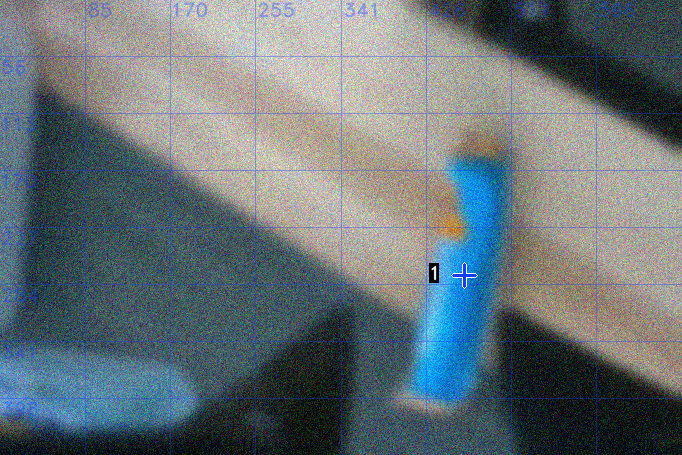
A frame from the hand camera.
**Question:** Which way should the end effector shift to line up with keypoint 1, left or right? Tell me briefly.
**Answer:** Right!

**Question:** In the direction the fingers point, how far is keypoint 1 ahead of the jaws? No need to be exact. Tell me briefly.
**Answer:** 10 cm in the pointing direction.

